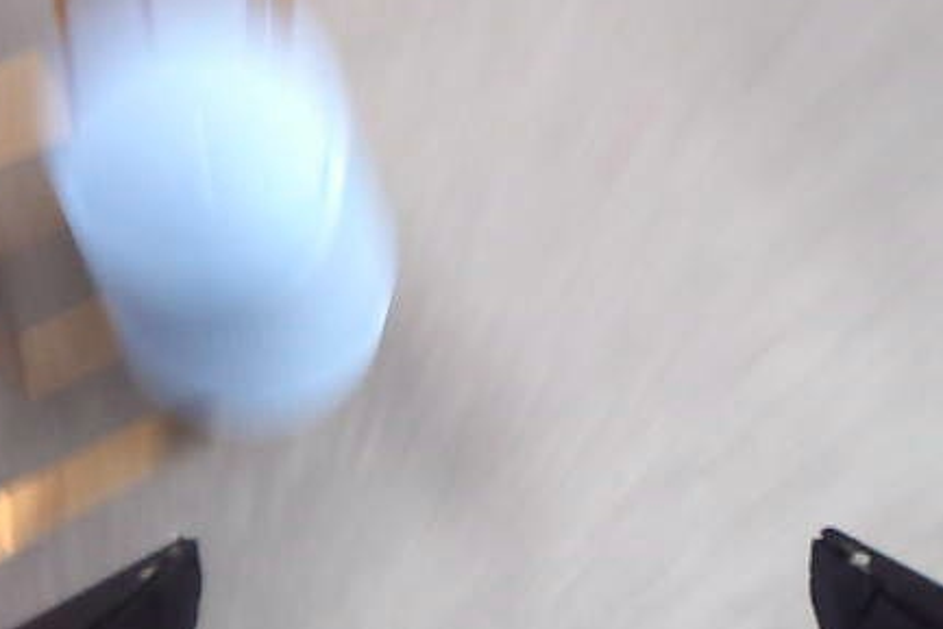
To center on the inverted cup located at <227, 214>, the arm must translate left.
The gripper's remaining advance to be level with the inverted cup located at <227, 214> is 3 in.
